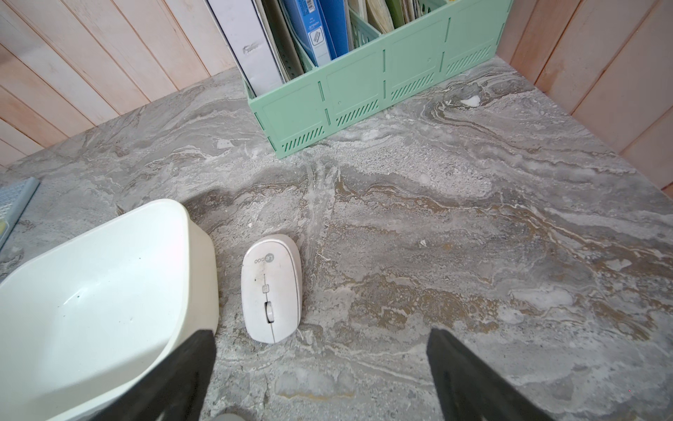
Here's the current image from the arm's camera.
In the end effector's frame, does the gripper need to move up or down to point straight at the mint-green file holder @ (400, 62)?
In the gripper frame, pointing straight at the mint-green file holder @ (400, 62) requires the gripper to move up.

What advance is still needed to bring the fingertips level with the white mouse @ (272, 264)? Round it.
The approach depth from the fingertips to the white mouse @ (272, 264) is about 12 cm.

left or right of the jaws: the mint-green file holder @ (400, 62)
The mint-green file holder @ (400, 62) is positioned to the gripper's right.

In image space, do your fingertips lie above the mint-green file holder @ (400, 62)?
No.

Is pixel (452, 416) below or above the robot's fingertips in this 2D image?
Pixel (452, 416) appears below the robot's fingertips in the 2D image.

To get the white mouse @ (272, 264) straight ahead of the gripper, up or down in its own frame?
In gripper coordinates, the vertical direction toward the white mouse @ (272, 264) is down.

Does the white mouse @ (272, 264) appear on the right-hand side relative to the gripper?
No

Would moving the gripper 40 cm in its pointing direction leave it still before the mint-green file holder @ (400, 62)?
No

